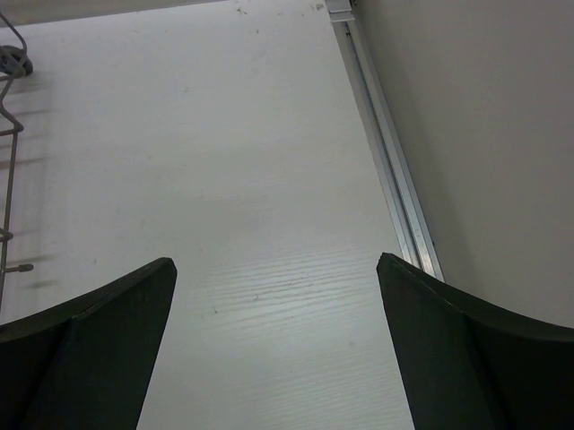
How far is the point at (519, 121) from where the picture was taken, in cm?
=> 24.9
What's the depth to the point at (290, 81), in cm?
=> 40.1
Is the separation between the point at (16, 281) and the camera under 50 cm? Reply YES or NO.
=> YES
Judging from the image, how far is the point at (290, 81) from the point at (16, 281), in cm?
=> 33.5
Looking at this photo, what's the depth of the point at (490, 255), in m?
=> 0.302
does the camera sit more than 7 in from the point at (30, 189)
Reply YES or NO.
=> YES
